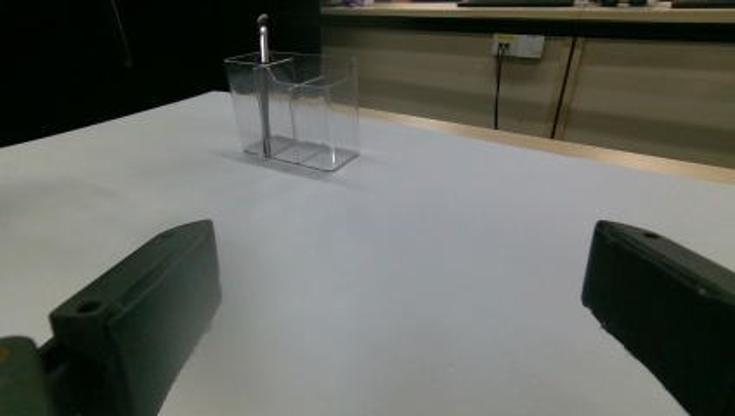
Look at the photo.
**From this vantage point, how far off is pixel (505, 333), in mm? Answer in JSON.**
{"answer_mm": 201}

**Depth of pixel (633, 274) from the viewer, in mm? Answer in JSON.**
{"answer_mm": 73}

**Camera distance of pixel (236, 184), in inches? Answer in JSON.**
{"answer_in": 14.2}

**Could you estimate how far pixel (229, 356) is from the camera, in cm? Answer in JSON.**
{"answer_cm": 19.5}

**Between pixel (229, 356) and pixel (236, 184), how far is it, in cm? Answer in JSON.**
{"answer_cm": 20.1}

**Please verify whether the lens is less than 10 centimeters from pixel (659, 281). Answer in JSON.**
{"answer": true}

